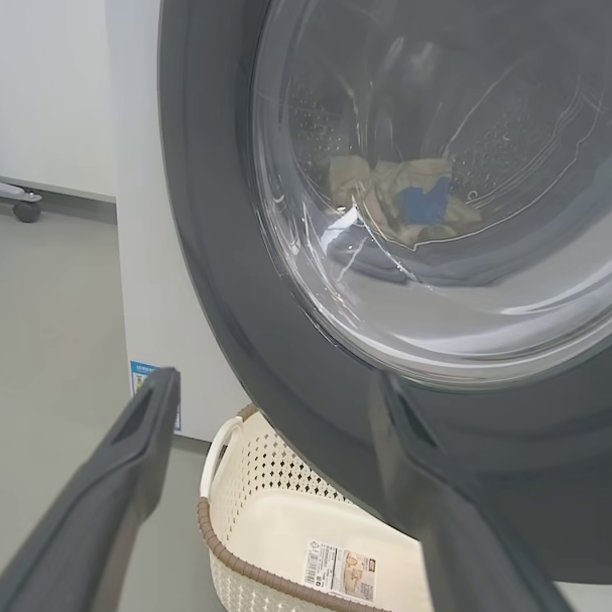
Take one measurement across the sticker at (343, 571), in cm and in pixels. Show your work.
Real size ~ 7.8 cm
Opposite edges: (305, 561), (374, 580)
Size in pixels = sqrt((374 - 305)**2 + (580 - 561)**2) = 72 px
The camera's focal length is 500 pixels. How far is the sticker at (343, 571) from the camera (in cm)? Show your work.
Distance = focal length * real size / size in pixels = 500 * 7.8 / 72 = 54.2 cm
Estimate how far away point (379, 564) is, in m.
0.56
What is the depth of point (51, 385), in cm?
76.6
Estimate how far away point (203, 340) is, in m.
0.57
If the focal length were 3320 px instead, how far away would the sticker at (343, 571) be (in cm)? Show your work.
Distance = focal length * real size / size in pixels = 3320 * 7.8 / 72 = 359.7 cm
